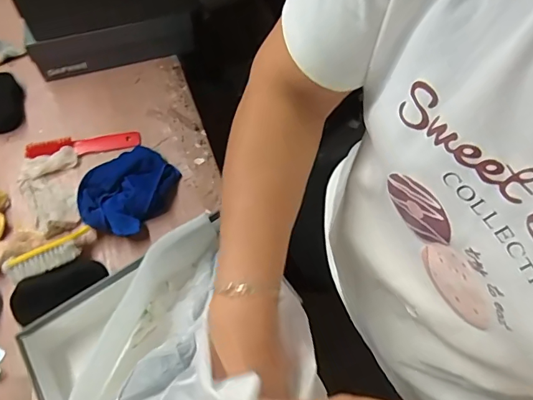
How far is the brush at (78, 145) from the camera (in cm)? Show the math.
Edge pixels: (25, 151), (141, 140)
True span across the view: about 19.6 cm
Span in the image = sqrt((141 - 25)^2 + (151 - 140)^2) = 117 px
Focal length: about 460 px
Distance = focal length * true span / span in the image = 460 * 19.6 / 117 = 77.1 cm
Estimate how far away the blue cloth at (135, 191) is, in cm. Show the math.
Edge pixels: (86, 224), (164, 158)
True span across the view: about 15.7 cm
Span in the image = sqrt((164 - 86)^2 + (224 - 158)^2) = 102 px
Distance = focal length * true span / span in the image = 460 * 15.7 / 102 = 70.8 cm
